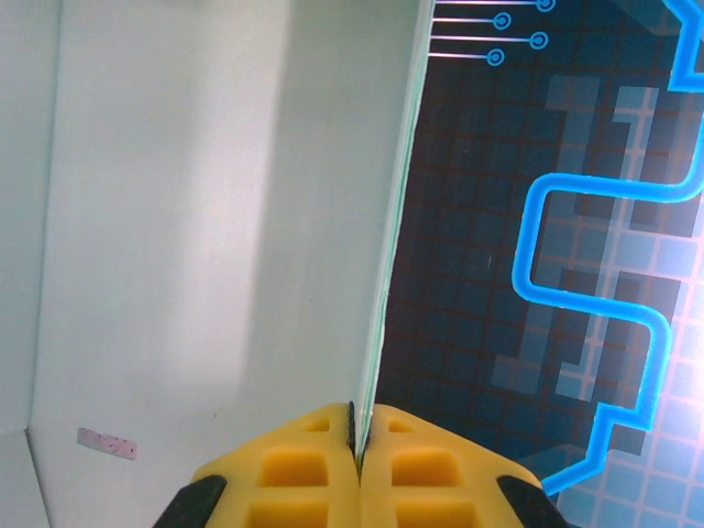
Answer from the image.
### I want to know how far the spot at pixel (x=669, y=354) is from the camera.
about 0.406 metres

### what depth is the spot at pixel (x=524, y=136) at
about 0.436 metres

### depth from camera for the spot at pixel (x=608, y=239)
about 0.417 metres

